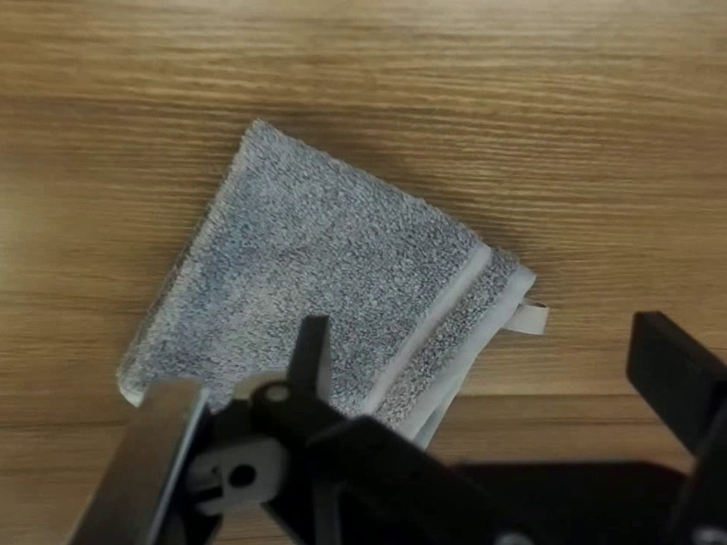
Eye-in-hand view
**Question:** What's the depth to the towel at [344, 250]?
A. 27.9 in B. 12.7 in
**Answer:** B.

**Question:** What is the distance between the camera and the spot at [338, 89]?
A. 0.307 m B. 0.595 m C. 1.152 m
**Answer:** A.

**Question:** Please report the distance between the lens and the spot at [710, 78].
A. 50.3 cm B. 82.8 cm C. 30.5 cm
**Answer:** C.

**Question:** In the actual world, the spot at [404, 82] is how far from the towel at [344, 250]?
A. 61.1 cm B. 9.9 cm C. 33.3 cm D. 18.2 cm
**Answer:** B.

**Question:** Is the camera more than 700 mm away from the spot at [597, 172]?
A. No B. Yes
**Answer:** A.

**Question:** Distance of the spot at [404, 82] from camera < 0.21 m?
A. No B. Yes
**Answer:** A.

